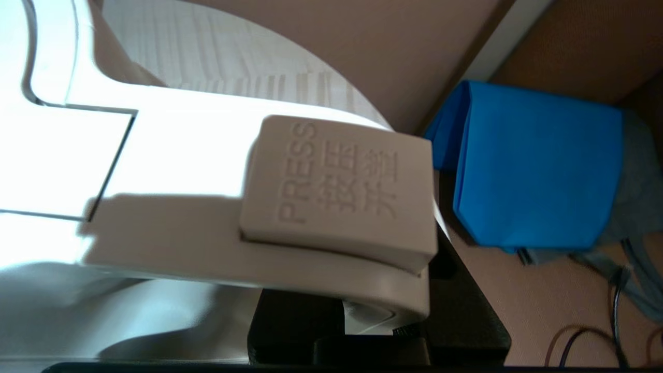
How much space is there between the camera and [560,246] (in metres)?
0.53

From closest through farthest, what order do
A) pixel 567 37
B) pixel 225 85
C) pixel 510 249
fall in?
1. pixel 225 85
2. pixel 567 37
3. pixel 510 249

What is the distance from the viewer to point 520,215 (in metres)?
0.51

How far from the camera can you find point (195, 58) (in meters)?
0.28

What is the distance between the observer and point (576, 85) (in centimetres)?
54.6

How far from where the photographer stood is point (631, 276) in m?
0.54

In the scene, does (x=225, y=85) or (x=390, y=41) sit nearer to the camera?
(x=225, y=85)

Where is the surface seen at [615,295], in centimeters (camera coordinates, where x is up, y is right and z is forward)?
(-17.5, 45.9, 52.9)

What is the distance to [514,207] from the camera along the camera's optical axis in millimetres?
503

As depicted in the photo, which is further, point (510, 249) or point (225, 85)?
point (510, 249)

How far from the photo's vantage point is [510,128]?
0.49 metres

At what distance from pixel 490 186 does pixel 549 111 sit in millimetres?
154

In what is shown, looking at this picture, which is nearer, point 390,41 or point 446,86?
point 390,41

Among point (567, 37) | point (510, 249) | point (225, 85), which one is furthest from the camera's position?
point (510, 249)

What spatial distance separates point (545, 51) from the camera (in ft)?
1.61

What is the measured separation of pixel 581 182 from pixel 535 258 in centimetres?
14.0

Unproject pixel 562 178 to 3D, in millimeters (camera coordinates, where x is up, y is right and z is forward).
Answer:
(12, 360, 514)

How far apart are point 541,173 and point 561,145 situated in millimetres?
57

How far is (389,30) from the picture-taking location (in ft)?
1.52

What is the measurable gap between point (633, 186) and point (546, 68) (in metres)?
0.25

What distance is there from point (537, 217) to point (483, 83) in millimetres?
222

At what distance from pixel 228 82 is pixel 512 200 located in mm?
437

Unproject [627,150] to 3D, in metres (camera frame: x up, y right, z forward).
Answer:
(0.060, 0.495, 0.549)
